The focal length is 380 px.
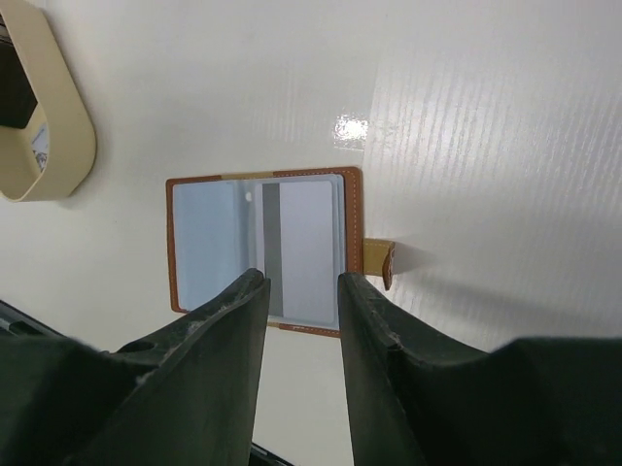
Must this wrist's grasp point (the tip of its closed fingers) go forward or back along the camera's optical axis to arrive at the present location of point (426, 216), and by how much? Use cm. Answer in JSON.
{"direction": "forward", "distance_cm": 5.4}

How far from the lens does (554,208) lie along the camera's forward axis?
0.18 meters

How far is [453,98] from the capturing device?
192mm

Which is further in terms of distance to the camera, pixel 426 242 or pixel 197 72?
pixel 197 72

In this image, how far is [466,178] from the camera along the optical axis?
0.633ft

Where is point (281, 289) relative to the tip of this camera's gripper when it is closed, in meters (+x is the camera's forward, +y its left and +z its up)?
(0.090, 0.020, -0.023)

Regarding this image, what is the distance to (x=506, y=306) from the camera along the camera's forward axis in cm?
19.0

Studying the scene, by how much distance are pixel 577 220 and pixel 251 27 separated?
0.22 m

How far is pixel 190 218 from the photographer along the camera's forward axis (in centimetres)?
27.2

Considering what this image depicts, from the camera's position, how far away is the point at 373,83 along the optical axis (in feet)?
0.69

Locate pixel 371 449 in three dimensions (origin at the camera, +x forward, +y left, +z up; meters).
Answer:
(0.076, -0.011, -0.047)

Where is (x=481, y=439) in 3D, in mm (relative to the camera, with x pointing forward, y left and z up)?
(36, -16, -21)

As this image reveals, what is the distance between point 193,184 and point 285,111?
3.44 inches

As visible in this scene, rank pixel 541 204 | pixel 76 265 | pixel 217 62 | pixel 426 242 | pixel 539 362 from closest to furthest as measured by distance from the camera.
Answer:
pixel 539 362, pixel 541 204, pixel 426 242, pixel 217 62, pixel 76 265

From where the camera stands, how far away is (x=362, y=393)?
3.37 inches

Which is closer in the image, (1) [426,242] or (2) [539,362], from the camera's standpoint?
(2) [539,362]

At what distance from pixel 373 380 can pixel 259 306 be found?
0.06 m

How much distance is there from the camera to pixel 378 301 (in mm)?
102

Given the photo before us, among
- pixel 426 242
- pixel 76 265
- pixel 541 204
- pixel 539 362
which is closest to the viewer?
pixel 539 362

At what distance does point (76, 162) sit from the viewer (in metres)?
0.31

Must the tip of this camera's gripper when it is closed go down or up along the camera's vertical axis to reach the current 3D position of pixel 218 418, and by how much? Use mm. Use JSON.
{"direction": "down", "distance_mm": 18}

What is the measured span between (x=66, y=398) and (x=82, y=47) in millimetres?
377

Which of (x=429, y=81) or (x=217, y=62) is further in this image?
(x=217, y=62)

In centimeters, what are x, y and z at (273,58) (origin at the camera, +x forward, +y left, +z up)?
(23.6, 2.8, 10.5)

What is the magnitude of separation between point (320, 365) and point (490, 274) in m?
0.12

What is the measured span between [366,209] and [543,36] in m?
0.12

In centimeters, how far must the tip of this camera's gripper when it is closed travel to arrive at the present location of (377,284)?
8.1
